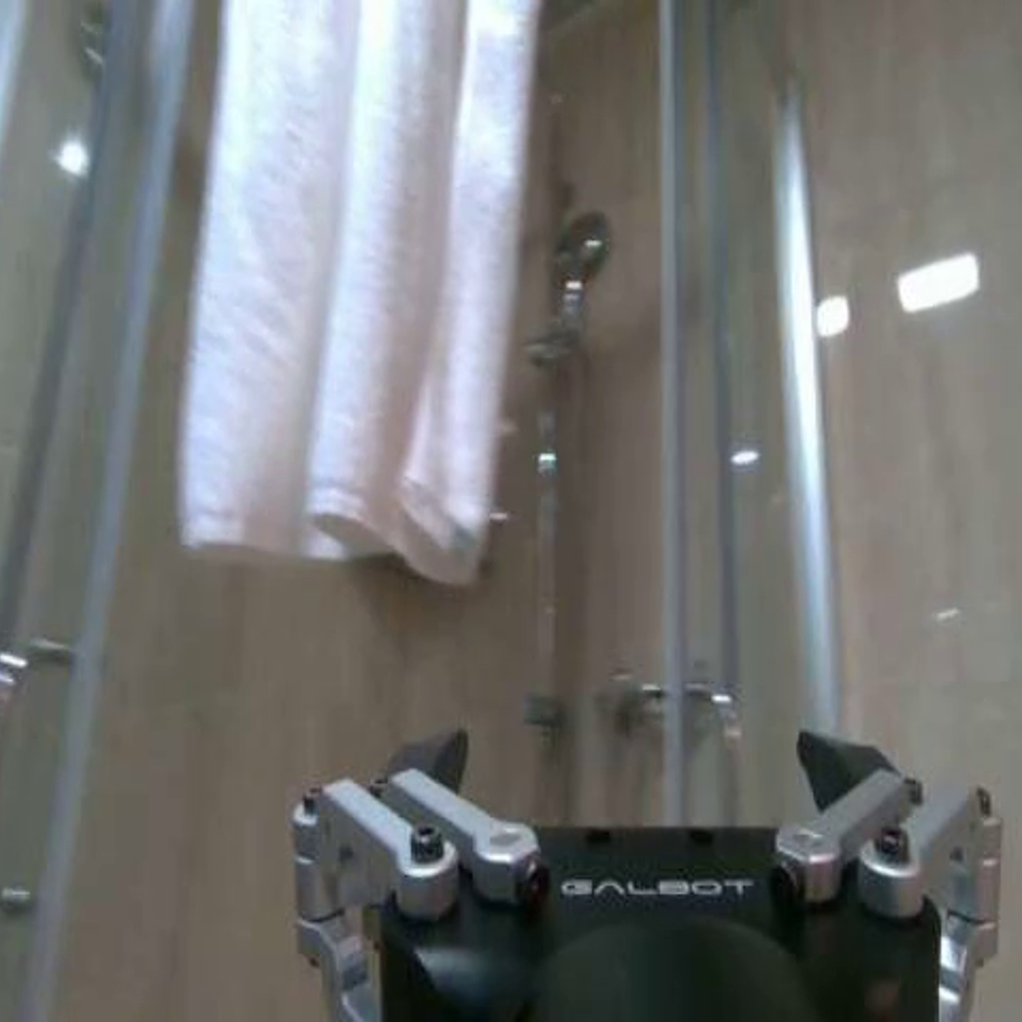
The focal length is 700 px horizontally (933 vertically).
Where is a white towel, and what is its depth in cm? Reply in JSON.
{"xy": [367, 171], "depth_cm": 47.8}
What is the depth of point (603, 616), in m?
1.227
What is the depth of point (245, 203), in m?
0.460
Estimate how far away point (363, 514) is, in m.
0.430
